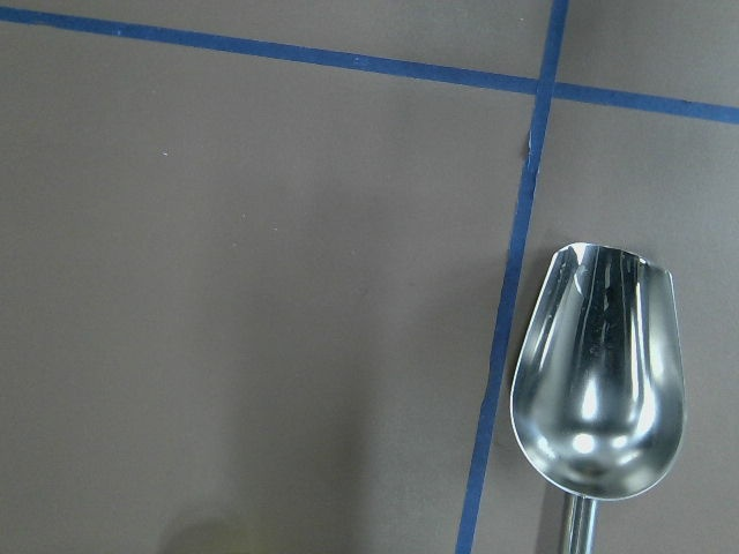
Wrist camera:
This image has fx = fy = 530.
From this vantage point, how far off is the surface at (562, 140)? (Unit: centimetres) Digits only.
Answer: 33.9
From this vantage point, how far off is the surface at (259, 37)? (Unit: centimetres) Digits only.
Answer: 35.4
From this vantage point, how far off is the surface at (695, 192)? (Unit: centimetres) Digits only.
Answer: 33.4
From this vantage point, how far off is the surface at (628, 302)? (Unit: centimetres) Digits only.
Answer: 31.9
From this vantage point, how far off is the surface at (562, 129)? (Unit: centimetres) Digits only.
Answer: 33.9
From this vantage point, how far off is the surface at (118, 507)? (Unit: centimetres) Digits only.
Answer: 36.2
